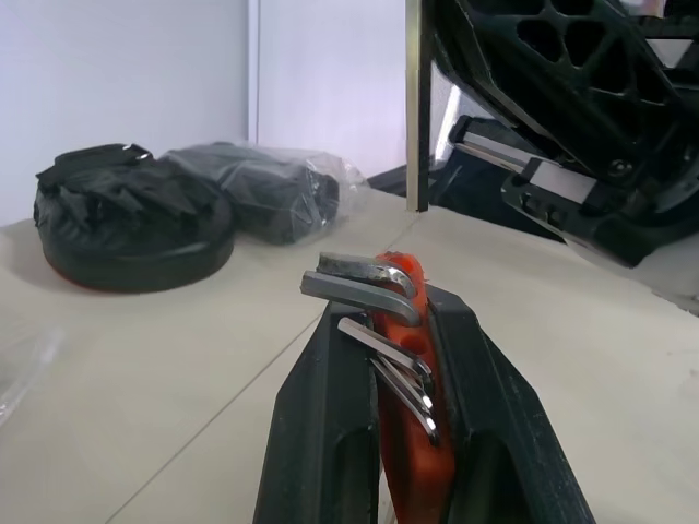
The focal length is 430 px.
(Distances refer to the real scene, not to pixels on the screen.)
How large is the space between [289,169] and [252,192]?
5.3cm

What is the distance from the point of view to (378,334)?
70mm

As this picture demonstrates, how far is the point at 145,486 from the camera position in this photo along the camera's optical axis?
25.5 centimetres

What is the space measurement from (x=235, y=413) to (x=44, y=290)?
24.1cm

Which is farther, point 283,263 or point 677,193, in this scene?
point 283,263

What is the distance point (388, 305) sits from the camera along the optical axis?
0.245 feet

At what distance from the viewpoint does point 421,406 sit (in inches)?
2.50

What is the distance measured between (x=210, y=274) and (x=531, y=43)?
43.2 cm

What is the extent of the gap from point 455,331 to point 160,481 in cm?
25.7

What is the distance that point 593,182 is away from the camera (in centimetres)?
10.3

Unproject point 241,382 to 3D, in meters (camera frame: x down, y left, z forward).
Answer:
(0.089, 0.083, 0.337)

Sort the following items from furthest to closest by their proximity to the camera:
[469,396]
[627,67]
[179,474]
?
[179,474] → [627,67] → [469,396]

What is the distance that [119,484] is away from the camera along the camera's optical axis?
10.00 inches

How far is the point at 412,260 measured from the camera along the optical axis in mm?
88

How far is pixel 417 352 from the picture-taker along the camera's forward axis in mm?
73

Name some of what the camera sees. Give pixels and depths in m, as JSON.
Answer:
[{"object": "hex key holder", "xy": [401, 371], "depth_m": 0.067}]

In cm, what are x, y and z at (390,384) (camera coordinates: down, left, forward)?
(1.8, -0.6, 6.6)

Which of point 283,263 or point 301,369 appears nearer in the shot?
point 301,369
